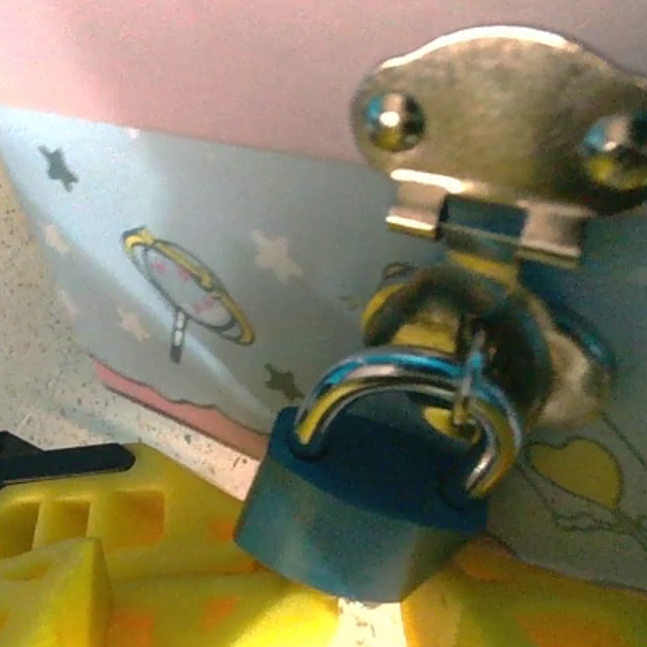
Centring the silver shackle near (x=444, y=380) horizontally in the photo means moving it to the left.
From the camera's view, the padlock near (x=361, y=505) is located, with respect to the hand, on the right.
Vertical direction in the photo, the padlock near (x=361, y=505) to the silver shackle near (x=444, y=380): up.
